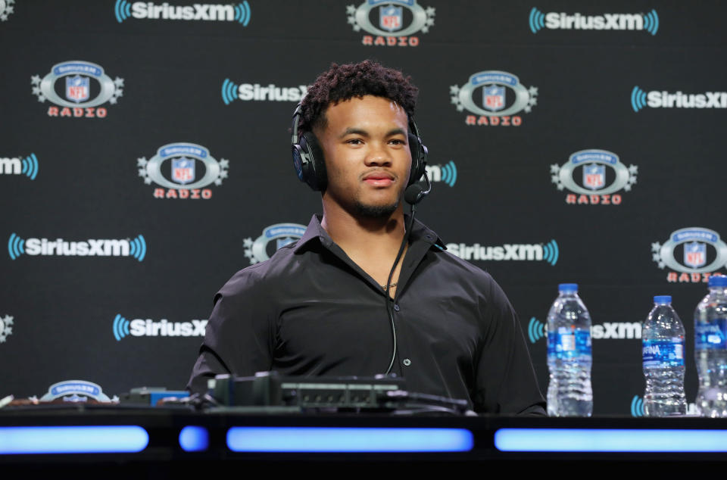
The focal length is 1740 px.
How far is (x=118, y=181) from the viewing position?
7645mm

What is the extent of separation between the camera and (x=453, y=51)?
26.2ft

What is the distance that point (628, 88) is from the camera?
8070 mm

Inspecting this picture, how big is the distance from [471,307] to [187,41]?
3.32m

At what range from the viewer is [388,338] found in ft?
15.0

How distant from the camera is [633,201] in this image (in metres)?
7.97

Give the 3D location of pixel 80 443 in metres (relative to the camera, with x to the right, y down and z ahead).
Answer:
(-0.40, 0.29, 2.45)

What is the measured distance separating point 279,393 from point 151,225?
5.00 meters

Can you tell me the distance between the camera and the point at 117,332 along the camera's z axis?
24.5 ft

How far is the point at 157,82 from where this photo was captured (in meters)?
7.77

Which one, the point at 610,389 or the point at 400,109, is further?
the point at 610,389

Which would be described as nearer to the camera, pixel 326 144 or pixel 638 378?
pixel 326 144

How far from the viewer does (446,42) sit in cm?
800

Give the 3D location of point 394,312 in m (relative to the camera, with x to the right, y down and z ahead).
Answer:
(0.08, 0.19, 4.68)

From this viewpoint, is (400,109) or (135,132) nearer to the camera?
(400,109)

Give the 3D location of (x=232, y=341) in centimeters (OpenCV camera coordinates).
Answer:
(-34, 27, 459)

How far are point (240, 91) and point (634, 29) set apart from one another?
1.87 metres

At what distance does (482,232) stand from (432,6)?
1.08m

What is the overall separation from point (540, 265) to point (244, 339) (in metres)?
3.38

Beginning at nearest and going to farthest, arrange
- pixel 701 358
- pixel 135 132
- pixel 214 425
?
pixel 214 425 → pixel 701 358 → pixel 135 132

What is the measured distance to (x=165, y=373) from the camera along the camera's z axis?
24.6 ft

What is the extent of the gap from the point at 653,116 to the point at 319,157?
131 inches

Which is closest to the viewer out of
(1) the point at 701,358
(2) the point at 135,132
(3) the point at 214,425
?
(3) the point at 214,425
